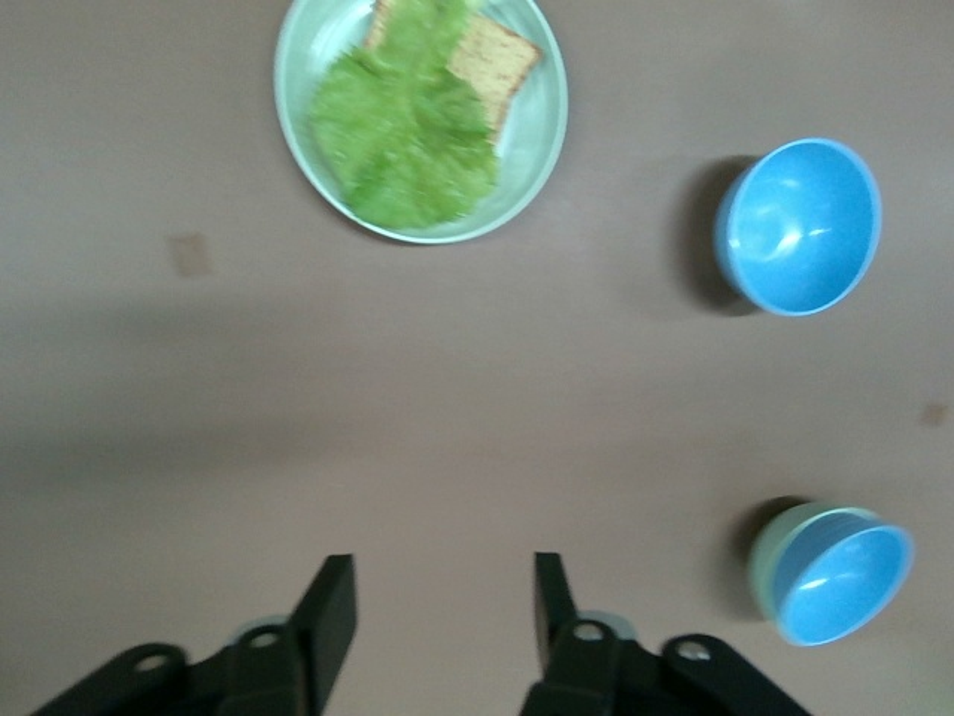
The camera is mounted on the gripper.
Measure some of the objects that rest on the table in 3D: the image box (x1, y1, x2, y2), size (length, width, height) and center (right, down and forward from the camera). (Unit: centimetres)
1. light green bowl: [748, 501, 875, 622]; [13.1, 4.4, 4.9]; [28.9, 17.0, 53.1] cm

